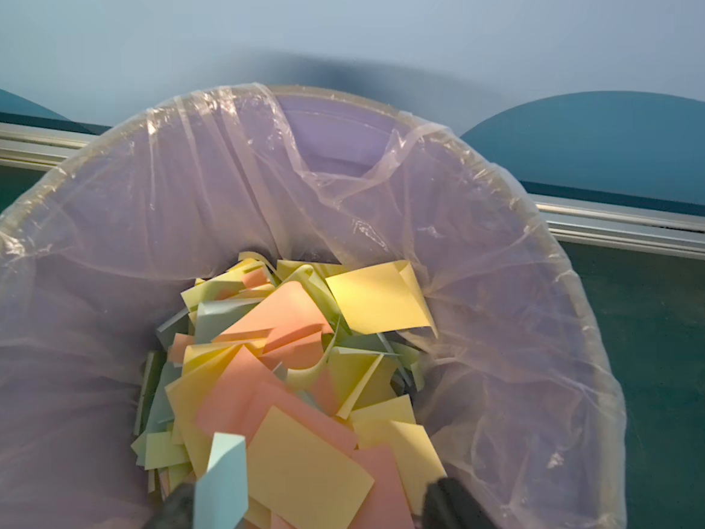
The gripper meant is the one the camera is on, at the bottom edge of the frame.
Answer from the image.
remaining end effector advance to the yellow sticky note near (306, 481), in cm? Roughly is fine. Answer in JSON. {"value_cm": 10}
